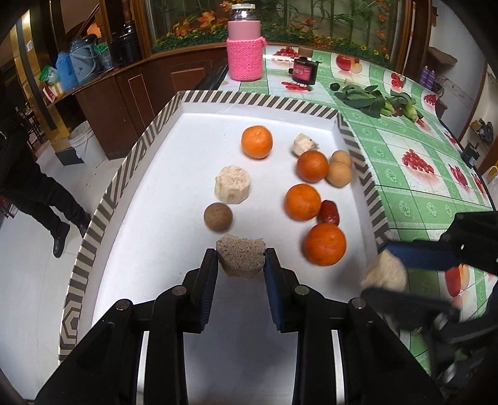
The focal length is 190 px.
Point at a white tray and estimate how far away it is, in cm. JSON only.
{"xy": [162, 118], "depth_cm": 19.6}
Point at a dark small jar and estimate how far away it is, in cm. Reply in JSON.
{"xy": [303, 70], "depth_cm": 33.2}
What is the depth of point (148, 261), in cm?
13.2
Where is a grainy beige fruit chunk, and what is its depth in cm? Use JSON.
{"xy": [241, 259], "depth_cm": 11.1}
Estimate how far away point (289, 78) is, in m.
0.379
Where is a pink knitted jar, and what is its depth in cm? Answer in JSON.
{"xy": [244, 50], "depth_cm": 29.6}
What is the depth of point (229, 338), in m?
0.106
